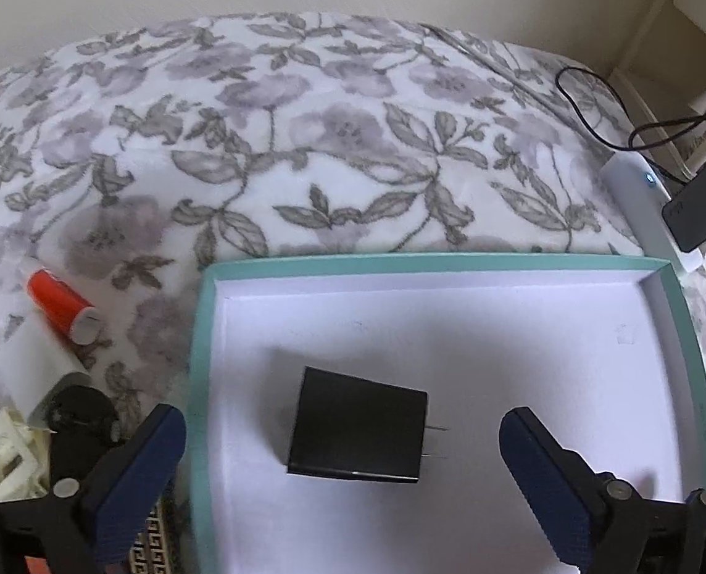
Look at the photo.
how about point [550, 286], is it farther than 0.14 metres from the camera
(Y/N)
Y
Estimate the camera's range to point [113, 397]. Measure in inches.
About 6.0 inches.
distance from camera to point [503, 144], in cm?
That's 25.7 centimetres.
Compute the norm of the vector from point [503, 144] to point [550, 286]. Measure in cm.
Estimated: 11.9 centimetres.
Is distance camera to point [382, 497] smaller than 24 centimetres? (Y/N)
Y
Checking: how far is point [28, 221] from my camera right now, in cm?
18.5 centimetres or so.
